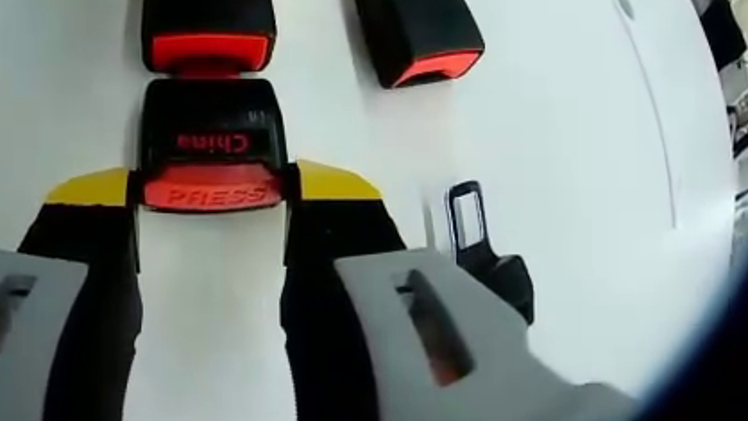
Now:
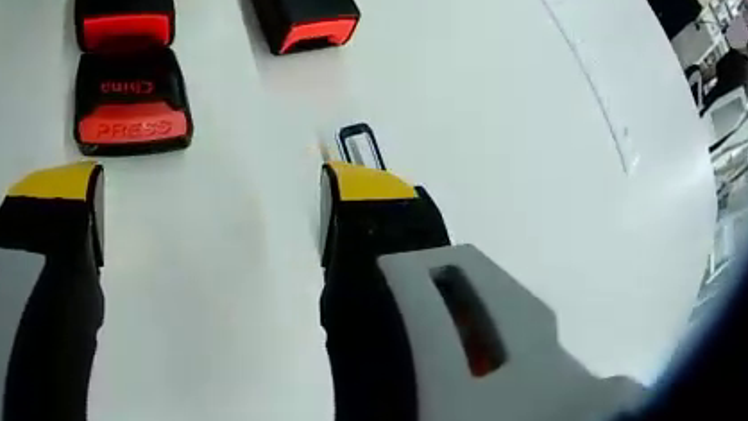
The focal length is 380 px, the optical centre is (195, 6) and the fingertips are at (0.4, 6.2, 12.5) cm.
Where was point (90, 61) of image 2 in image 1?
[161, 89]
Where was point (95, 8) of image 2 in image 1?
[168, 17]
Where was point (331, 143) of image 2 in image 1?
[437, 202]
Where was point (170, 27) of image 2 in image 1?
[268, 51]
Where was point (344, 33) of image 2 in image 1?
[462, 66]
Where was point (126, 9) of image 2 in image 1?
[209, 23]
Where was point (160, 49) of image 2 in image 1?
[253, 80]
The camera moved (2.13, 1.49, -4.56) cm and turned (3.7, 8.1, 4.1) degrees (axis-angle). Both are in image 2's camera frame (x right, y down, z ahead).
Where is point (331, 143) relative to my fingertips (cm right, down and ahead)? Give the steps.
In image 1: (437, 202)
Lens distortion: too large to triangulate
Estimated depth: about 17.9 cm
Right of the camera: about 7.0 cm
Down from the camera: about 7.1 cm
From the fingertips = (right, down, depth) - fingertips = (7.0, 7.1, 17.9) - (0.4, 6.2, 12.5) = (6.6, 0.9, 5.4) cm
Between the fingers? no
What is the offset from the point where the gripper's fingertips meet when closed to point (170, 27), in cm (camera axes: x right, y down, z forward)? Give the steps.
In image 1: (268, 51)
Lens distortion: small
With the camera's turn undone = (268, 51) rotated by (-3.7, -8.1, -4.1) degrees = (218, 72)
Disparity in x = 218 - 170 = 48 px
Pixels from centre = 218 - 195 = 23 px
Depth = (focal length * move right - pixels from centre * move ahead) / disparity = (380 * 2.13 - 23 * (-4.56)) / 48 = (809.4 - (-104.88)) / 48 = 914.28 / 48 = 19.0 cm
Right of the camera = (x - centre x) * depth / focal length = (170 - 195) * 19.0 / 380 = -1.2 cm
Down from the camera = (y - centre y) * depth / focal length = (27 - 6) * 19.0 / 380 = 1.1 cm
From the fingertips = (right, down, depth) - fingertips = (-1.2, 1.1, 19.0) - (0.4, 6.2, 12.5) = (-1.6, -5.1, 6.5) cm
Between the fingers? no
